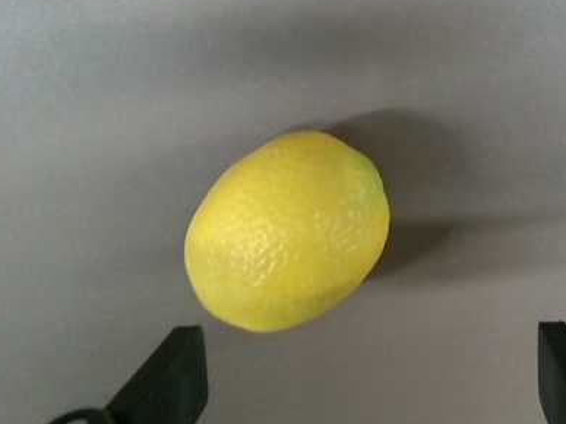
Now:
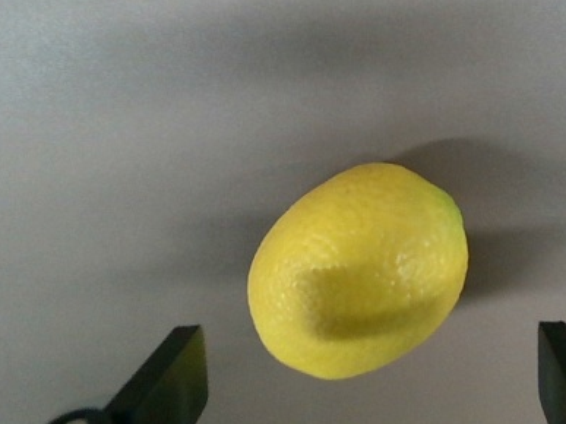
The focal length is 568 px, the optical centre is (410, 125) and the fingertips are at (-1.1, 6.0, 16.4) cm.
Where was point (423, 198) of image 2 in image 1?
[343, 161]
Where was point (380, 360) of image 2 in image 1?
[305, 312]
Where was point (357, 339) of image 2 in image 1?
[280, 291]
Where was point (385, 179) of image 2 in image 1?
[308, 144]
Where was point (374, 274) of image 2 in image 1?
[293, 230]
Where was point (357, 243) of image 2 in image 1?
[277, 201]
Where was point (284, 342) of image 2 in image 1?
[215, 296]
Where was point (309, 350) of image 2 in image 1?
[237, 302]
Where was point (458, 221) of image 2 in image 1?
[376, 182]
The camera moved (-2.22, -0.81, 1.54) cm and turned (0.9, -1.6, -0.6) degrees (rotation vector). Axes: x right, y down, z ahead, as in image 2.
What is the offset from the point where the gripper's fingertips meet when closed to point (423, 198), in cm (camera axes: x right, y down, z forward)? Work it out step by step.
Match in image 1: (343, 161)
Lens distortion: small
Corrected for the turn = (343, 161) rotated by (-0.9, 1.6, 0.6) degrees = (359, 169)
Parallax in x = 359 - 423 = -64 px
Pixels from centre = 359 - 410 = -51 px
Depth = (focal length * move right - pixels from centre * move ahead) / parallax = (568 * (-2.22) - (-51) * 1.54) / (-64) = (-1260.96 - (-78.54)) / (-64) = -1182.42 / (-64) = 18.5 cm
Right of the camera = (x - centre x) * depth / focal length = (423 - 410) * 18.5 / 568 = 0.4 cm
Down from the camera = (y - centre y) * depth / focal length = (198 - 125) * 18.5 / 568 = 2.4 cm
Offset = (right, down, depth) - fingertips = (0.4, 2.4, 18.5) - (-1.1, 6.0, 16.4) = (1.5, -3.6, 2.1) cm
Is that point where the fingertips would close? no
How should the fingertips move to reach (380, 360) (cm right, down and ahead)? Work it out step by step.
Match in image 1: (305, 312)
Lens distortion: small
Corrected for the turn = (305, 312) rotated by (-0.9, 1.6, 0.6) degrees = (319, 320)
Parallax in x = 319 - 380 = -61 px
Pixels from centre = 319 - 410 = -91 px
Depth = (focal length * move right - pixels from centre * move ahead) / parallax = (568 * (-2.22) - (-91) * 1.54) / (-61) = (-1260.96 - (-140.14)) / (-61) = -1120.82 / (-61) = 18.4 cm
Right of the camera = (x - centre x) * depth / focal length = (380 - 410) * 18.4 / 568 = -1.0 cm
Down from the camera = (y - centre y) * depth / focal length = (360 - 125) * 18.4 / 568 = 7.6 cm
Offset = (right, down, depth) - fingertips = (-1.0, 7.6, 18.4) - (-1.1, 6.0, 16.4) = (0.1, 1.6, 2.0) cm
Is that point where the fingertips would close? no
